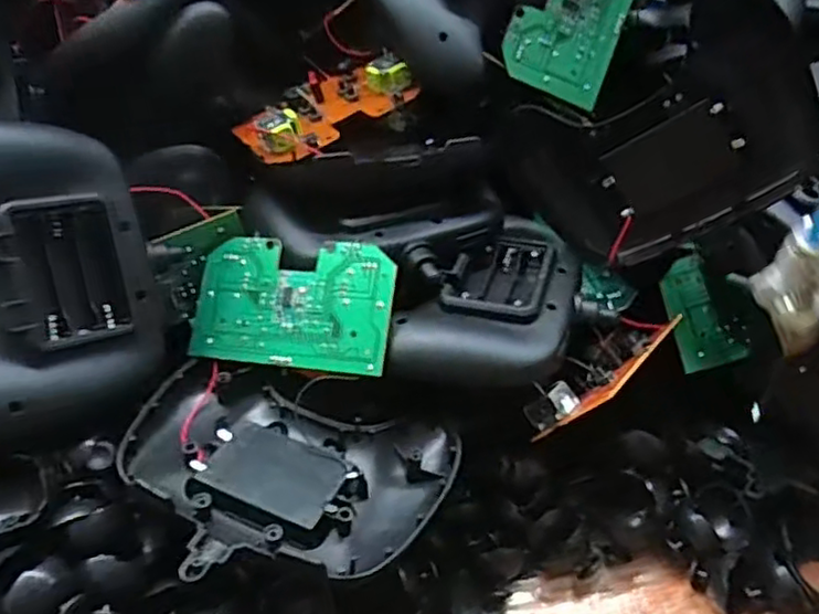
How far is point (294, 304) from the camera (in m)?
0.304
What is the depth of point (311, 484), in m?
0.265
